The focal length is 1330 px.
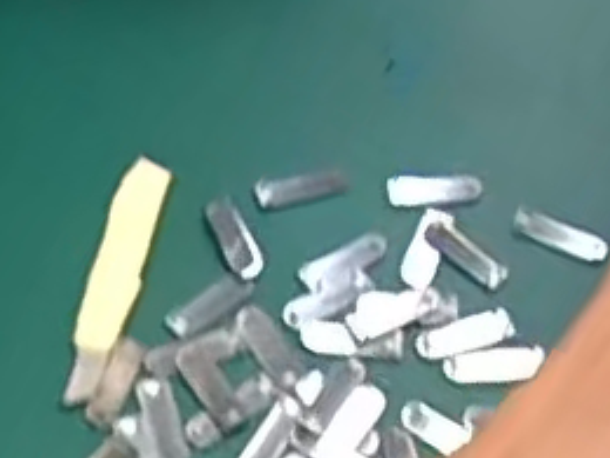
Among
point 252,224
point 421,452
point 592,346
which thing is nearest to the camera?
point 592,346

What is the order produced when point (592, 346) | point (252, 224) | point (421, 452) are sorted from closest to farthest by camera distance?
point (592, 346) < point (421, 452) < point (252, 224)

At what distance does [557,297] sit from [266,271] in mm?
83

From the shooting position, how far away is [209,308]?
0.370 meters

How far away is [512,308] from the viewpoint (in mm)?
373

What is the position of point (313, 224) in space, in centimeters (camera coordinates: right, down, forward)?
(0.2, -0.1, 38.9)

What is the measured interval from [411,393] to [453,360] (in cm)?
1.5

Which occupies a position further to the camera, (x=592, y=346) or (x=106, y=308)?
(x=106, y=308)

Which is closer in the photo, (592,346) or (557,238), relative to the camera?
(592,346)

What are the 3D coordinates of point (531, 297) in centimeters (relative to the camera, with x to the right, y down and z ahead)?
(6.4, 1.9, 37.7)

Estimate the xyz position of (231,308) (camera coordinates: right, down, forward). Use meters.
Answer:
(-0.021, 0.022, 0.370)

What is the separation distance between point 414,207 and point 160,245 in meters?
0.076

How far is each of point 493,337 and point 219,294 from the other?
3.05 inches

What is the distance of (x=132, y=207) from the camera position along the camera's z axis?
38.5 centimetres

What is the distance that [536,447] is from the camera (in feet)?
0.651

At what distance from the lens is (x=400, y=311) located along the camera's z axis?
37.2cm

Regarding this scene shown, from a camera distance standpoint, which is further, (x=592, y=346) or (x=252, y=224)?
(x=252, y=224)

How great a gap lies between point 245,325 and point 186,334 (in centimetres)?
1.6

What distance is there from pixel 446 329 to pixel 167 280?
3.13 inches

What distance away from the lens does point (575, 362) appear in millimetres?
208

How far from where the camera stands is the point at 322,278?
379 millimetres

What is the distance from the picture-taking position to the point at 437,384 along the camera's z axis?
35.8 centimetres

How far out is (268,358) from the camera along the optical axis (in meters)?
0.360
